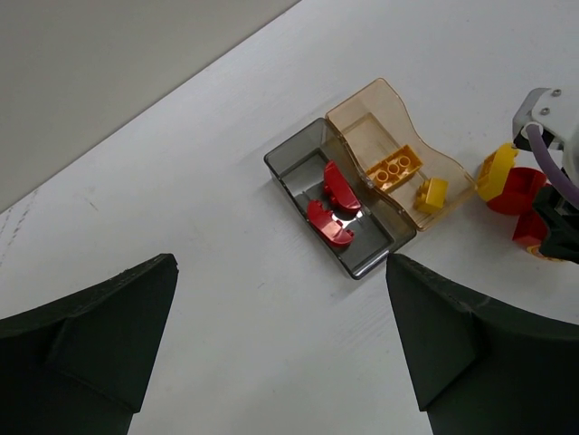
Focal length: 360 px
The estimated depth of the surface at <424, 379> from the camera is 4.3 inches.
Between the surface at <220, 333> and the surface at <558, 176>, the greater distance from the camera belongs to the surface at <220, 333>.
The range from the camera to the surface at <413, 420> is 14.7 inches.
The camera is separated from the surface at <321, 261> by 16.2 inches.
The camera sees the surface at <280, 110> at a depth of 17.8 inches.
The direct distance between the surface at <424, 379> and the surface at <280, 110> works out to 15.7 inches.
